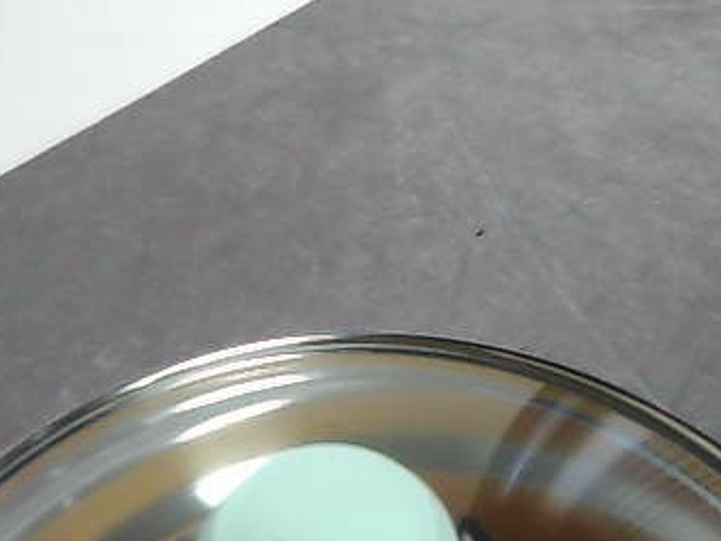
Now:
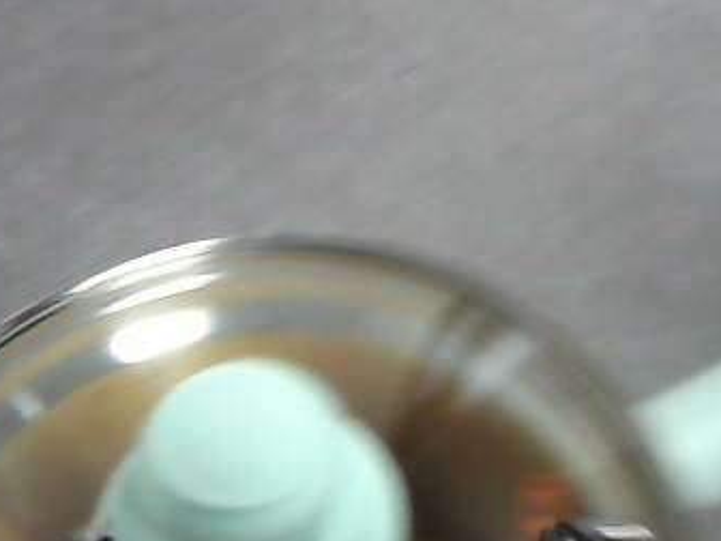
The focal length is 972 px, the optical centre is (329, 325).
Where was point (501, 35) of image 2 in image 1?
[572, 192]
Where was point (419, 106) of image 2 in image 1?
[495, 264]
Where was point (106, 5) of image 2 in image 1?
[174, 199]
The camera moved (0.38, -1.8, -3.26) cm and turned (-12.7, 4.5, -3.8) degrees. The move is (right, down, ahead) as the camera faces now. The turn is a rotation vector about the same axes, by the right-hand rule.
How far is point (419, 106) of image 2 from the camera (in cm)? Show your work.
In image 1: (495, 264)
Lens distortion: small
With the camera's turn undone = (495, 264) rotated by (12.7, -4.5, 3.8) degrees = (433, 52)
Parallax in y = 52 - 106 = -54 px
Pixels from centre = 52 - 325 = -273 px
Depth = (focal length * move down - pixels from centre * move ahead) / parallax = (972 * (-1.8) - (-273) * (-3.26)) / (-54) = (-1749.6 - 889.98) / (-54) = -2639.58 / (-54) = 48.9 cm
